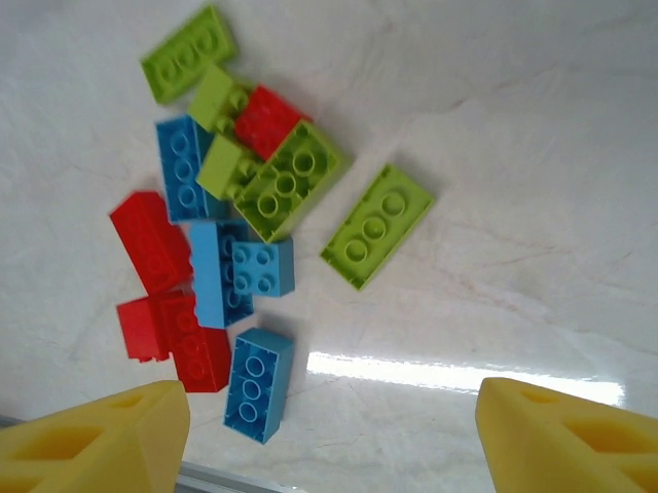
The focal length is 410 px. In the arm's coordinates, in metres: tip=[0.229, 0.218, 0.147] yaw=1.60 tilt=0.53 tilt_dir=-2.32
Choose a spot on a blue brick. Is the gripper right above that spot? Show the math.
Blue brick: pixel (261, 365)
Where the gripper would land: (428, 289)
Offset right in the picture ≈ -0.099 m
Offset up in the picture ≈ -0.052 m
Picture right, in the arm's axes = (cos(yaw), sin(yaw)) = (cos(1.60), sin(1.60)) = (-0.029, 1.000)
Picture up, in the arm's axes = (-sin(yaw), cos(yaw)) = (-1.000, -0.029)
Move = offset right * picture right + offset up * picture up = -0.099 * (-0.029, 1.000) + (-0.052) * (-1.000, -0.029) = (0.055, -0.097) m
Target = tip + move = (0.229, 0.218) + (0.055, -0.097) = (0.284, 0.121) m
Distance to move = sqrt(0.055^2 + (-0.097)^2) = 0.112 m
Lined up (within 0.02 m)? 0.112 >= 0.02, so no
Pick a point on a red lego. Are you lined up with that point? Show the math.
Red lego: pixel (156, 245)
Where the gripper would land: (428, 289)
Offset right in the picture ≈ -0.170 m
Offset up in the picture ≈ 0.022 m
Picture right, in the arm's axes = (cos(yaw), sin(yaw)) = (cos(1.60), sin(1.60)) = (-0.029, 1.000)
Picture up, in the arm's axes = (-sin(yaw), cos(yaw)) = (-1.000, -0.029)
Move = offset right * picture right + offset up * picture up = -0.170 * (-0.029, 1.000) + 0.022 * (-1.000, -0.029) = (-0.017, -0.171) m
Target = tip + move = (0.229, 0.218) + (-0.017, -0.171) = (0.212, 0.047) m
Distance to move = sqrt((-0.017)^2 + (-0.171)^2) = 0.172 m
Lined up (within 0.02 m)? 0.172 >= 0.02, so no
